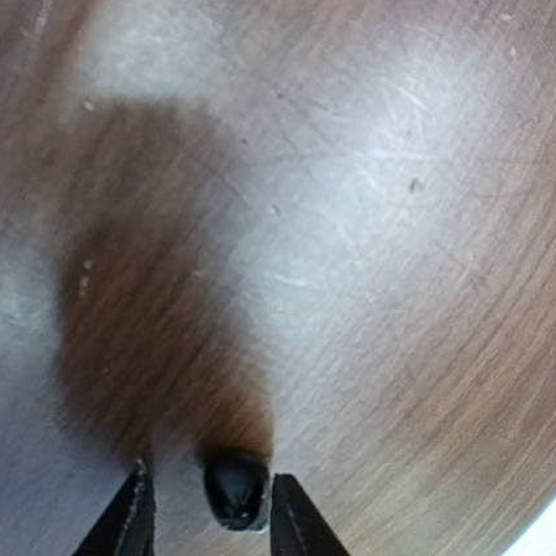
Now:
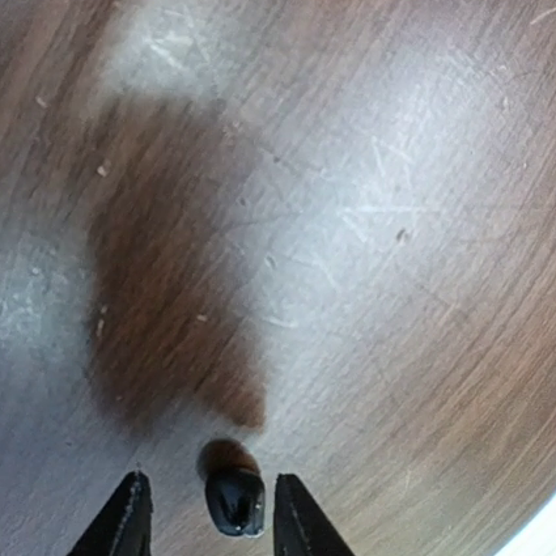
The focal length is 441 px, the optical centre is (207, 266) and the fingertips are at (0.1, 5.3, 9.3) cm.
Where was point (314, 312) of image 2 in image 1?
[323, 268]
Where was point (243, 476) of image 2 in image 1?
[246, 462]
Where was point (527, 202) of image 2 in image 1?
[540, 157]
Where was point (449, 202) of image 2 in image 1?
[462, 152]
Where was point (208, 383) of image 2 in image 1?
[206, 353]
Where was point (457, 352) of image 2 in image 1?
[474, 320]
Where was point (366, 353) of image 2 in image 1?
[380, 318]
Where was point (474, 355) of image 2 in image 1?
[491, 323]
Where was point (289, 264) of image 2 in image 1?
[295, 213]
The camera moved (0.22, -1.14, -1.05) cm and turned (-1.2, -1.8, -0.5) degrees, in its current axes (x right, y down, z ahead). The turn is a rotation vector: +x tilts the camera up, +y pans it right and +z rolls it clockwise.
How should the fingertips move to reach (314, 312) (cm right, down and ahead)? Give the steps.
Same point in image 1: (323, 268)
Lens distortion: small
Without the rotation = (323, 268) rotated by (1.2, 1.8, 0.5) degrees = (338, 260)
Disparity in y = 260 - 312 = -52 px
Pixels from centre = 260 - 266 = -6 px
Depth = (focal length × move down - pixels from centre × move ahead) / disparity = (441 × (-1.14) - (-6) × (-1.05)) / (-52) = (-502.74 - 6.3) / (-52) = -509.04 / (-52) = 9.8 cm
Right of the camera = (x - centre x) × depth / focal length = (314 - 207) × 9.8 / 441 = 2.4 cm
Down from the camera = (y - centre y) × depth / focal length = (312 - 266) × 9.8 / 441 = 1.0 cm
Offset = (right, down, depth) - fingertips = (2.4, 1.0, 9.8) - (0.1, 5.3, 9.3) = (2.3, -4.3, 0.5) cm
Between the fingers? no
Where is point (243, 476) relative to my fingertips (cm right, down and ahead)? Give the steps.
Same point in image 1: (246, 462)
Lens distortion: too large to triangulate
Depth ≈ 10.4 cm
Right of the camera ≈ 0.9 cm
Down from the camera ≈ 5.4 cm
Offset = (right, down, depth) - fingertips = (0.9, 5.4, 10.4) - (0.1, 5.3, 9.3) = (0.8, 0.1, 1.1) cm
Between the fingers? maybe
